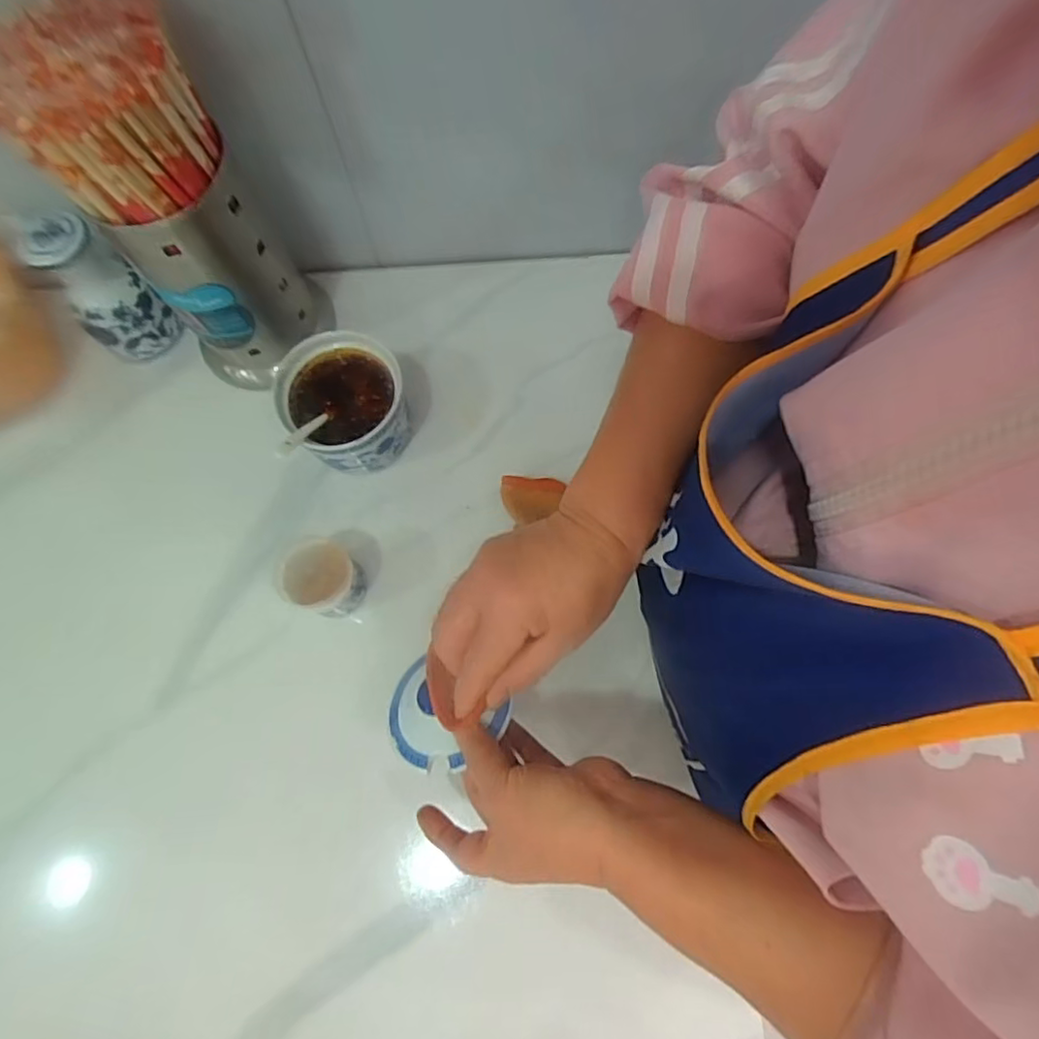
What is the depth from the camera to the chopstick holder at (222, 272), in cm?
46.9
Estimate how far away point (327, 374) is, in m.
0.458
